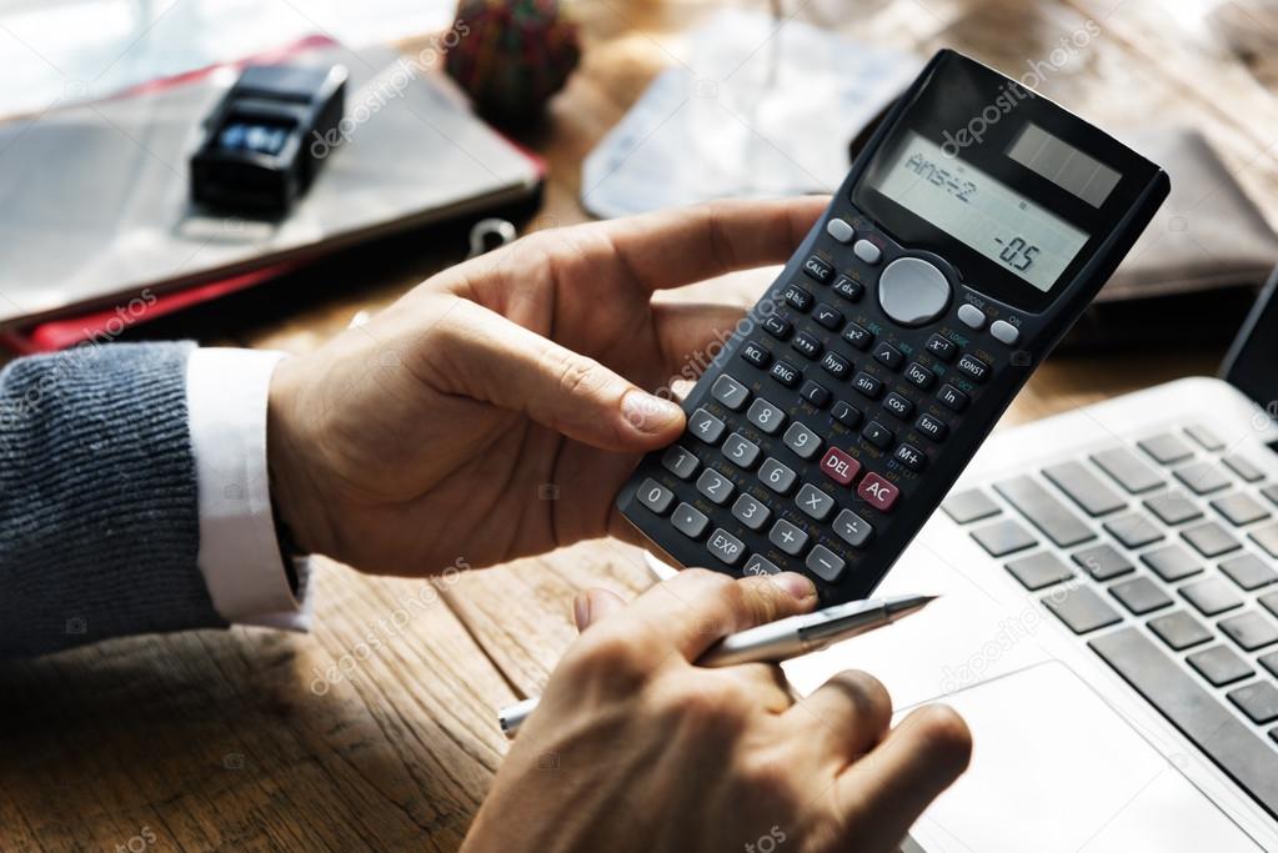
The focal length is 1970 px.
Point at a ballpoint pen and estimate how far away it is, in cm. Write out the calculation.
Position in the image: (777, 641)
Opposite edges: (497, 718), (931, 595)
Size in pixels = sqrt((931 - 497)^2 + (718 - 595)^2) = 451 px
Actual size: about 11.3 cm
Distance = focal length * actual size / size in pixels = 1970 * 11.3 / 451 = 49.4 cm
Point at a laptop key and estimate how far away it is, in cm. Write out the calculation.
Position in the image: (1045, 511)
Opposite edges: (1003, 480), (1087, 541)
Size in pixels = sqrt((1087 - 1003)^2 + (541 - 480)^2) = 104 px
Actual size: about 3.1 cm
Distance = focal length * actual size / size in pixels = 1970 * 3.1 / 104 = 58.7 cm
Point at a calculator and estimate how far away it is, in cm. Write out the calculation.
Position in the image: (897, 334)
Opposite edges: (706, 563), (1073, 115)
Size in pixels = sqrt((1073 - 706)^2 + (563 - 115)^2) = 579 px
Actual size: about 16.5 cm
Distance = focal length * actual size / size in pixels = 1970 * 16.5 / 579 = 56.1 cm
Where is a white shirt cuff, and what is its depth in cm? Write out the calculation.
Position in the image: (237, 492)
Opposite edges: (217, 349), (259, 625)
Size in pixels = sqrt((259 - 217)^2 + (625 - 349)^2) = 279 px
Actual size: about 8.3 cm
Distance = focal length * actual size / size in pixels = 1970 * 8.3 / 279 = 58.6 cm
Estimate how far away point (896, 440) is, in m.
0.548
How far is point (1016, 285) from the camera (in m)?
0.555
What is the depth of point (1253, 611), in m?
0.558
